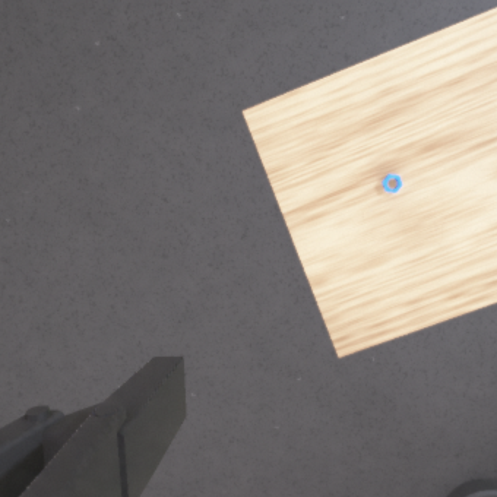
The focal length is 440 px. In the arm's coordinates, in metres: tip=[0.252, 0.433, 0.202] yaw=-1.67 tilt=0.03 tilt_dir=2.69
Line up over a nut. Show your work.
Nut: at (398, 186)
Going straight down, the gripper lands at: (325, 249)
Gap right in the picture ≈ 0.066 m
Gap up in the picture ≈ 0.059 m
Picture right, in the arm's axes = (cos(yaw), sin(yaw)) = (cos(-1.67), sin(-1.67)) = (-0.099, -0.995)
Picture up, in the arm's axes = (-sin(yaw), cos(yaw)) = (0.995, -0.099)
Move = gap right · picture right + gap up · picture up = 0.066 · (-0.099, -0.995) + 0.059 · (0.995, -0.099) = (0.052, -0.072) m
New position = tip + move = (0.252, 0.433) + (0.052, -0.072) = (0.304, 0.361) m
Distance to move = √(0.052² + (-0.072)²) = 0.089 m
Lined up already (within 0.02 m)? 0.089 ≥ 0.02, so no
